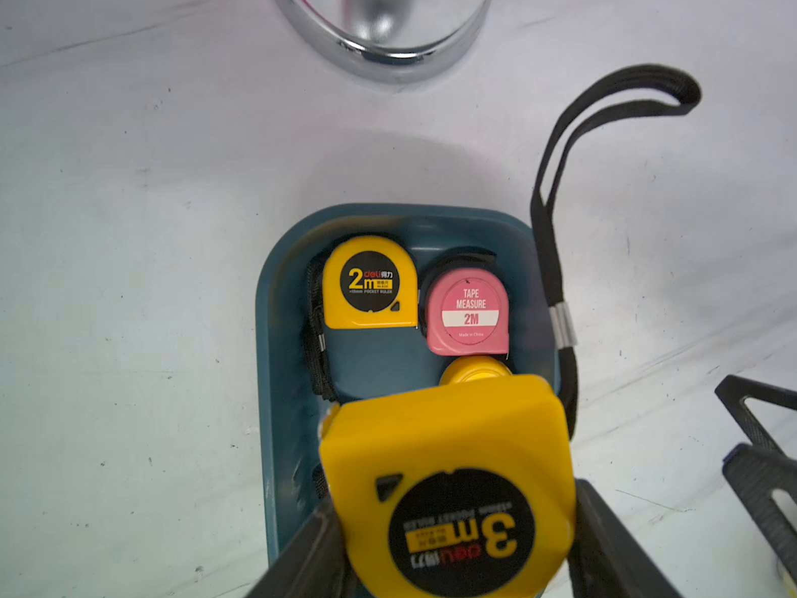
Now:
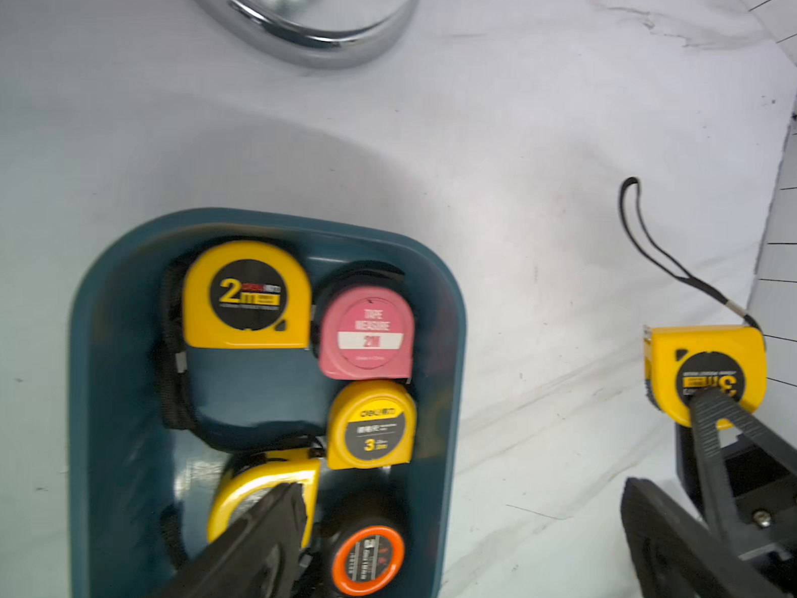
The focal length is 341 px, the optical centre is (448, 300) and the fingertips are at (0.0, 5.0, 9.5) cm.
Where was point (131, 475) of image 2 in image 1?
[295, 433]
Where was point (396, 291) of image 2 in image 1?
[490, 271]
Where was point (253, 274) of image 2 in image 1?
[372, 263]
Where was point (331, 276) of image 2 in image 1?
[432, 263]
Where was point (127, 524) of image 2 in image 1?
[294, 473]
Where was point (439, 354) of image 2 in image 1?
[534, 330]
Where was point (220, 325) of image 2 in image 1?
[350, 308]
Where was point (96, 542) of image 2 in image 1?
[278, 487]
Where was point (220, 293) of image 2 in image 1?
[348, 281]
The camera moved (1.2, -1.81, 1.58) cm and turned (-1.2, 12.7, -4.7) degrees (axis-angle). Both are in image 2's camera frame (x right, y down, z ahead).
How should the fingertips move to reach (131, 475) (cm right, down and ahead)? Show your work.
Same point in image 1: (295, 433)
Lens distortion: small
With the camera's turn undone = (295, 433) rotated by (1.2, -12.7, 4.7) degrees = (182, 425)
Parallax in x = 182 − 131 = 51 px
Pixels from centre = 182 − 448 = -266 px
Depth = (focal length × move right − pixels from centre × move ahead) / parallax = (341 × 1.2 − (-266) × 1.58) / 51 = (409.2 − (-420.28)) / 51 = 829.48 / 51 = 16.3 cm
Right of the camera ≈ -15.2 cm
Down from the camera ≈ 7.8 cm
Offset = (right, down, depth) − fingertips = (-15.2, 7.8, 16.3) − (0.0, 5.0, 9.5) = (-15.2, 2.8, 6.8) cm
Would closing now pinch that exact spot? no
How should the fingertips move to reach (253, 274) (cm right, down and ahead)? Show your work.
Same point in image 1: (372, 263)
Lens distortion: small
With the camera's turn undone = (372, 263) rotated by (1.2, -12.7, 4.7) degrees = (291, 243)
Parallax in x = 291 − 253 = 38 px
Pixels from centre = 291 − 448 = -157 px
Depth = (focal length × move right − pixels from centre × move ahead) / parallax = (341 × 1.2 − (-157) × 1.58) / 38 = (409.2 − (-248.06)) / 38 = 657.26 / 38 = 17.3 cm
Right of the camera = (x − centre x) × depth / focal length = (253 − 448) × 17.3 / 341 = -9.9 cm
Down from the camera = (y − centre y) × depth / focal length = (274 − 300) × 17.3 / 341 = -1.3 cm
Offset = (right, down, depth) − fingertips = (-9.9, -1.3, 17.3) − (0.0, 5.0, 9.5) = (-9.9, -6.3, 7.8) cm
Would closing now pinch that exact spot? no
